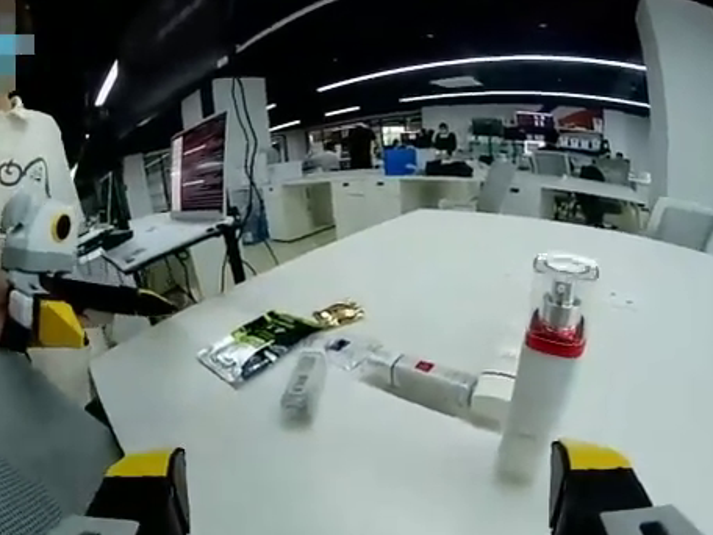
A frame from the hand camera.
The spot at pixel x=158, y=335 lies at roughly 49.7 cm from the camera.
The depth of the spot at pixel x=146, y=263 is 52.9 cm.
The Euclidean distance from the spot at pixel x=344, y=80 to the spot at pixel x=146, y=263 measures 562.2 cm.
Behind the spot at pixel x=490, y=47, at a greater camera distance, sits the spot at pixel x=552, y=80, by 63.8 cm.
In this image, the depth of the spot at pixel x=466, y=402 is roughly 26.9 cm.
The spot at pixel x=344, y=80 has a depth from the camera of 511.0 cm.
